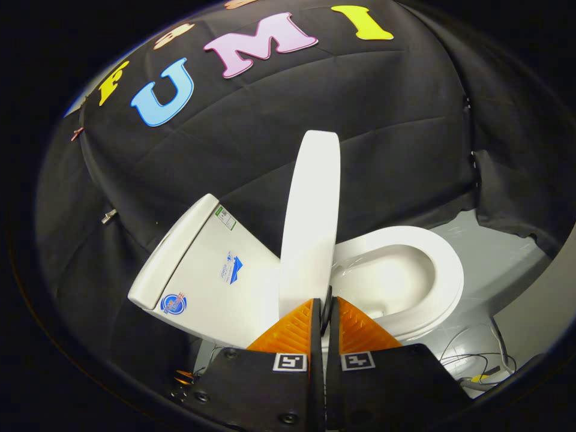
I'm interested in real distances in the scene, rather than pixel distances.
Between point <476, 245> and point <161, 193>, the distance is 58 in.
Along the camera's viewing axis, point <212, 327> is 12 in out.
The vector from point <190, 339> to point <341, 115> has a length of 62 in.
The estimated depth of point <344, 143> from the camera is 25 in.
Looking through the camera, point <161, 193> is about 30 in away.
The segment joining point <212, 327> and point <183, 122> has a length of 30 in.
